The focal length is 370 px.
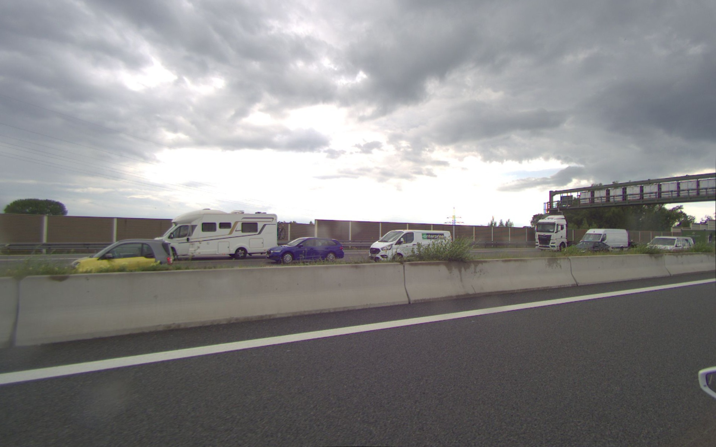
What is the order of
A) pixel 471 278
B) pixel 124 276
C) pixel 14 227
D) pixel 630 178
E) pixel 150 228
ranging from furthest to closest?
1. pixel 630 178
2. pixel 150 228
3. pixel 14 227
4. pixel 471 278
5. pixel 124 276

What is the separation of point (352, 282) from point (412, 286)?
142cm

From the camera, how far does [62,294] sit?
4.78 m

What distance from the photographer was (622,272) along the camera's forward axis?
1206cm

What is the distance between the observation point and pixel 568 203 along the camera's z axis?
171 feet

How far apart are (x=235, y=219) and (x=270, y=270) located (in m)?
17.7

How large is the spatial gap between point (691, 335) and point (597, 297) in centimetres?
289

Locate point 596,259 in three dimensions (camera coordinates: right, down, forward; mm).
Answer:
(7402, 1001, 11521)

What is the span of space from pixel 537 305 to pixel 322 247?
1546cm

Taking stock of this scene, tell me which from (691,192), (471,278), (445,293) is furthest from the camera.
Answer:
(691,192)

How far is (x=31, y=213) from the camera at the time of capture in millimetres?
31224

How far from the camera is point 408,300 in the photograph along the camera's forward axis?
744 centimetres

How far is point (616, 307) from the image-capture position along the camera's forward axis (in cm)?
714

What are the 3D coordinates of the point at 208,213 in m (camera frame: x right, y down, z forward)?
(-9.06, -0.74, 21.87)

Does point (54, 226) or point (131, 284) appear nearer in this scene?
point (131, 284)

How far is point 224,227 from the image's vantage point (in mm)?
22360

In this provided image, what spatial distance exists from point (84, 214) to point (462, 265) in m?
37.2

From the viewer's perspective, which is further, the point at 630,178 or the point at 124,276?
the point at 630,178

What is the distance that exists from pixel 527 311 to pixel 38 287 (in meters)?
7.51

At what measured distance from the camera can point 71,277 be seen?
4.87 m

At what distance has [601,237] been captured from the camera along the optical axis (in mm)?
38149

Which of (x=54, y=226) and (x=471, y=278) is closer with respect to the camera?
(x=471, y=278)

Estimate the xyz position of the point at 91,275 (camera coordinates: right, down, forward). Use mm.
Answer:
(-3635, 642, 4951)
